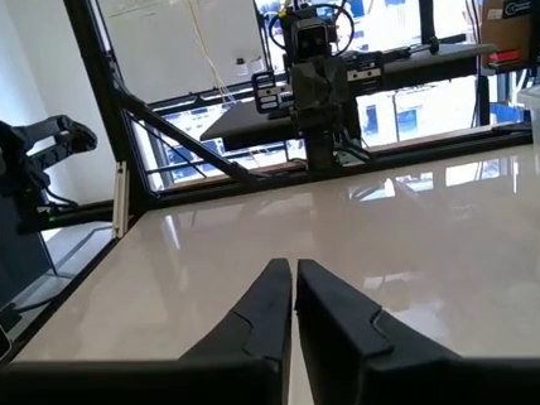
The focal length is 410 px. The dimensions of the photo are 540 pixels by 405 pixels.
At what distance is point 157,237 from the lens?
2.136 ft

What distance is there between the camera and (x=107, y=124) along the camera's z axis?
0.72m

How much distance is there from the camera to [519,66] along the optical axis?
2.26 m

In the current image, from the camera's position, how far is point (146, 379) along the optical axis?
35 mm

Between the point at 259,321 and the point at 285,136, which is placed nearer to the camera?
the point at 259,321

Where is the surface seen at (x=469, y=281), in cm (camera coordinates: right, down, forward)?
(18.7, 7.5, 38.8)

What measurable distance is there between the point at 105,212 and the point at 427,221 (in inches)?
23.24

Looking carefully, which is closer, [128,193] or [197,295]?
[197,295]

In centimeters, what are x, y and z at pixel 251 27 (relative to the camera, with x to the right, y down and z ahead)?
(-12.1, -113.2, 264.6)

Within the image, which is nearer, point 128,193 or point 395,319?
point 395,319

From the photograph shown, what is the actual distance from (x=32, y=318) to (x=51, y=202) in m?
0.41

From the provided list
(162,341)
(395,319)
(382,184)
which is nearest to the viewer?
(395,319)

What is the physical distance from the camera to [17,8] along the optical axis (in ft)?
9.10

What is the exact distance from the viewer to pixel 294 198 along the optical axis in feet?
2.27

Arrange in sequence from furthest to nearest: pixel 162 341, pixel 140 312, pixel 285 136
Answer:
pixel 285 136, pixel 140 312, pixel 162 341

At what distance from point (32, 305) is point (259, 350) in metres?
0.55

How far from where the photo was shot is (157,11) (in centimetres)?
265.1

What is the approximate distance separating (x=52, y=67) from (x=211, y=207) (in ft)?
9.19

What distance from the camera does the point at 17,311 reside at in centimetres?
46.9

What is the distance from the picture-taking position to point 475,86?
2.73m

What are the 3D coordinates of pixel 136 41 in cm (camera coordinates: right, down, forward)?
(-90.1, -109.0, 273.4)

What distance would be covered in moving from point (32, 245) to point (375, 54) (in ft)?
7.84

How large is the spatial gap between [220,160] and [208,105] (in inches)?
85.19
